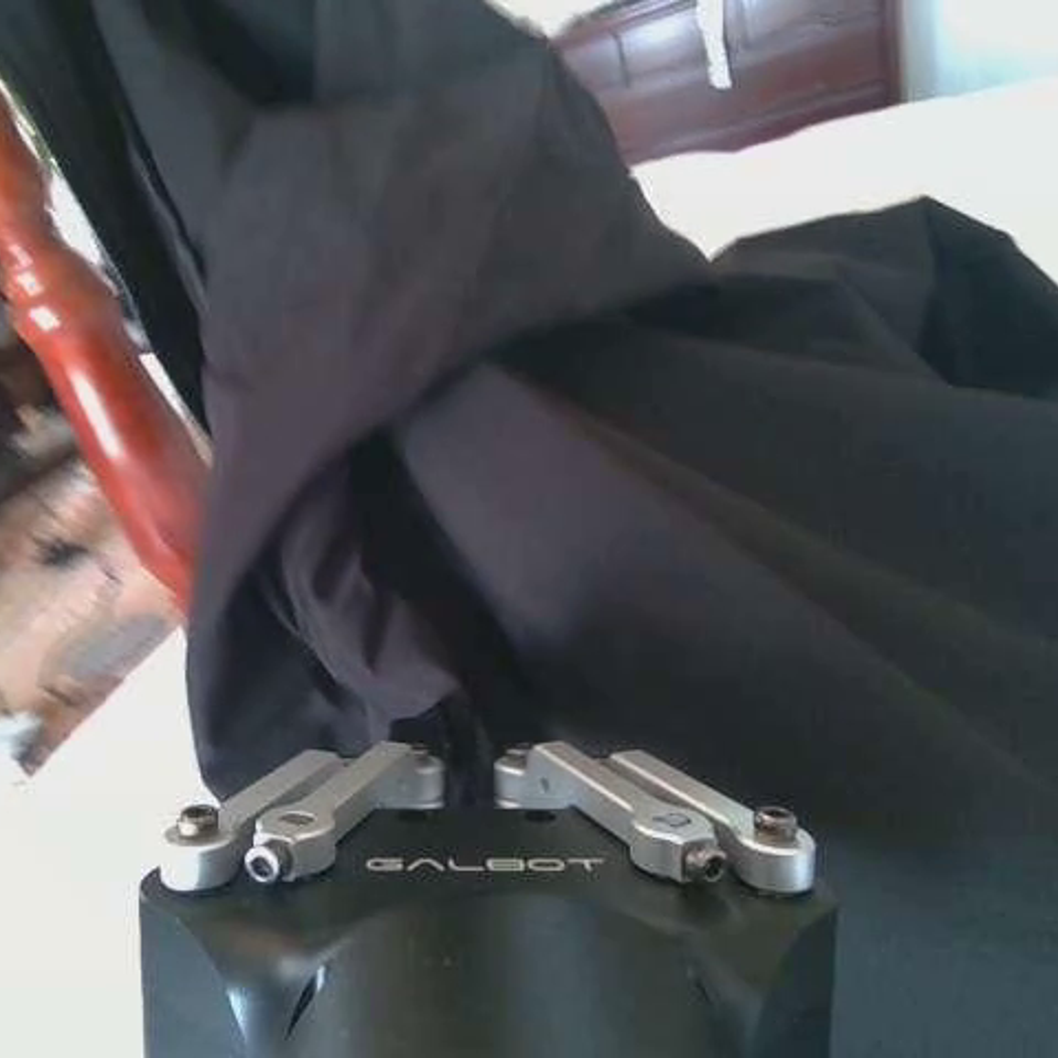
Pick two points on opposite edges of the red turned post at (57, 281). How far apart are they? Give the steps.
Physical span ≈ 7.2 cm
Edges: (9, 308), (88, 264)
Apparent span = √((88 − 9)² + (308 − 264)²) = 90 px
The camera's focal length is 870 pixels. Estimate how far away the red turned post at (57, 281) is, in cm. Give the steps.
Depth = focal length × physical span / apparent span = 870 × 7.2 / 90 = 69.6 cm
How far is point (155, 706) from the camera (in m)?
0.50
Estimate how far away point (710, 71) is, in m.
2.62
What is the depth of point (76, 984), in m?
0.35
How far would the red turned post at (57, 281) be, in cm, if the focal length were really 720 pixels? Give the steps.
Depth = focal length × physical span / apparent span = 720 × 7.2 / 90 = 57.6 cm
